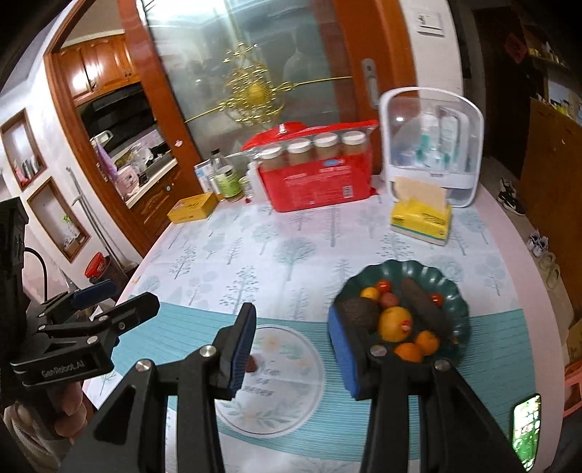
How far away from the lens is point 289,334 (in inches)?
14.22

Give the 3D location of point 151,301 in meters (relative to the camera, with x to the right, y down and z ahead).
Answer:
(-0.102, 0.037, 0.135)

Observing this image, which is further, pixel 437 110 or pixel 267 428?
pixel 437 110

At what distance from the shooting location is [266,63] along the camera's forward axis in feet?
1.610

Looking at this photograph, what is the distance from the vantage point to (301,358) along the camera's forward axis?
1.068ft

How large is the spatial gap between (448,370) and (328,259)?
400 mm

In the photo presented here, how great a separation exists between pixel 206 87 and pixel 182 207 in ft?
1.446

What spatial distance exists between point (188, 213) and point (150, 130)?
1.938m

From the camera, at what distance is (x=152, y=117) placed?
1.707 meters

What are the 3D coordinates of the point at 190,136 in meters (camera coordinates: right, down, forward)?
(-0.379, -0.424, 0.691)

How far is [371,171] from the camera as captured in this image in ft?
1.720

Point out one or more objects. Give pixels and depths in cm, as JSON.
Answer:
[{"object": "green bowl", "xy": [457, 291], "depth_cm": 29.6}]

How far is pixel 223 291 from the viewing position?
0.466m

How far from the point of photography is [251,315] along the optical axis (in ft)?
0.361

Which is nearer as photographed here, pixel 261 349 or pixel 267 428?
pixel 267 428

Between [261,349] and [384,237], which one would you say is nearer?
[261,349]

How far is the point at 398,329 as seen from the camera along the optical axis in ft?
0.873

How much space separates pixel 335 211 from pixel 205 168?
0.516m
